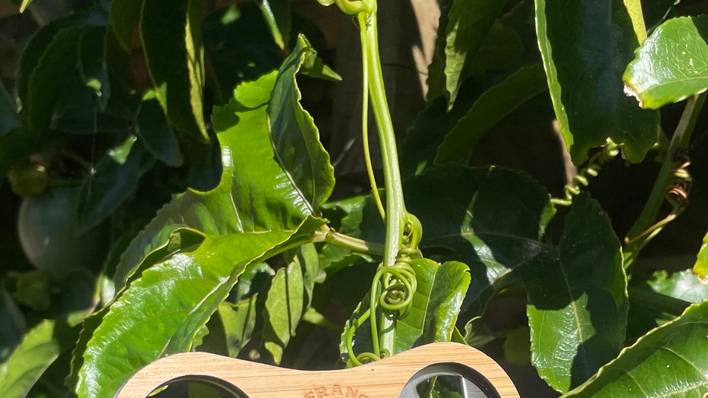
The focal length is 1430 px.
Range to point (580, 5)? Reply in plain English. Depth: 40.0 cm.
What's the depth of the glossy green leaf seen at (206, 244) in this frame? Reply in plain English. Depth: 42.1 cm.
Quick one: depth of the green unripe passionfruit seen at (58, 233)? Reply in plain English. Estimated at 67.7 cm.
depth from camera for the green vine stem seen at (379, 93)
Reply in plain English. It's about 43.6 cm away.
